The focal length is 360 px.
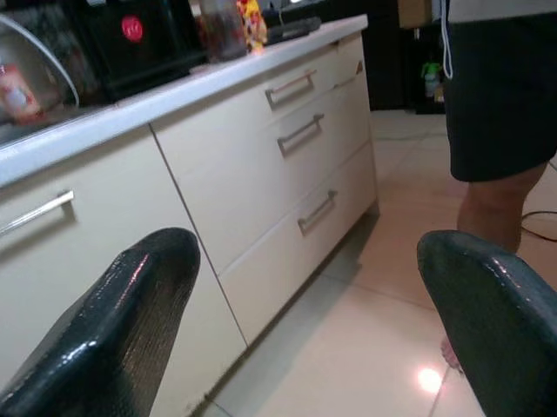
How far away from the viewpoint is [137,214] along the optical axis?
606 millimetres

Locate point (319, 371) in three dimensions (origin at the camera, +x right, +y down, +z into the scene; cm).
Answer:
(9.0, 38.9, 84.0)

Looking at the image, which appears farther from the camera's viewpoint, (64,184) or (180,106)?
(180,106)

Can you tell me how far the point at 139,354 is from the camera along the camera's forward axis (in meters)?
0.07

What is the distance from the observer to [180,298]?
90 mm

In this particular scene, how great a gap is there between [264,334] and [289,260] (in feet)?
0.69

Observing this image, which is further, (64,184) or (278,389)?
(278,389)

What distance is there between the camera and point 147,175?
1.996ft

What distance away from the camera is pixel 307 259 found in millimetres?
1020

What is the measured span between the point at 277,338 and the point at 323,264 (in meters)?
0.28

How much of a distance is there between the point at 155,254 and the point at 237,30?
0.89 meters

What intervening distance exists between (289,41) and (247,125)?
0.31m

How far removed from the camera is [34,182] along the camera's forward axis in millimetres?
481

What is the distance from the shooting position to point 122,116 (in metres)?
0.55

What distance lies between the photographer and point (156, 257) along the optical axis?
0.08m

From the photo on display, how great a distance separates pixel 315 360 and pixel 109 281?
34.47 inches

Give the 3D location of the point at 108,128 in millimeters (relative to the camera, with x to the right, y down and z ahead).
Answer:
(-266, -123, 540)

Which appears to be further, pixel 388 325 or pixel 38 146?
pixel 388 325

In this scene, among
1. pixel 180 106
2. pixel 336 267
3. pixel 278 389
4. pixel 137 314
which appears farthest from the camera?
pixel 336 267

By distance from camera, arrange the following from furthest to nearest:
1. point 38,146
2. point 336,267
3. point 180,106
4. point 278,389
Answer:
point 336,267 → point 278,389 → point 180,106 → point 38,146

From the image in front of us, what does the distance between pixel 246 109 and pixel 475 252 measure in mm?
724

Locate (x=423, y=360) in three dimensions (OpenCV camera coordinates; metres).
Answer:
(0.327, 0.354, 0.815)

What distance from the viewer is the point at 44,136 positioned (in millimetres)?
479
